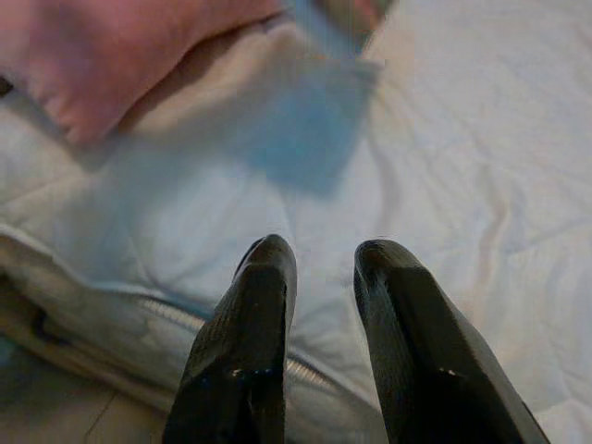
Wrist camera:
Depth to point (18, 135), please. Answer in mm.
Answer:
302 millimeters
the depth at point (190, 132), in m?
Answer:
0.306 meters
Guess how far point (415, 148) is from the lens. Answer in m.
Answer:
0.309 meters
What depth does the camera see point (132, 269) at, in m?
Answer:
0.285 meters
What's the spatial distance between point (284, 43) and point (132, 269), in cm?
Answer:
27.0 centimeters
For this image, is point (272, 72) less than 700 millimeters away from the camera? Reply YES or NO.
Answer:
YES
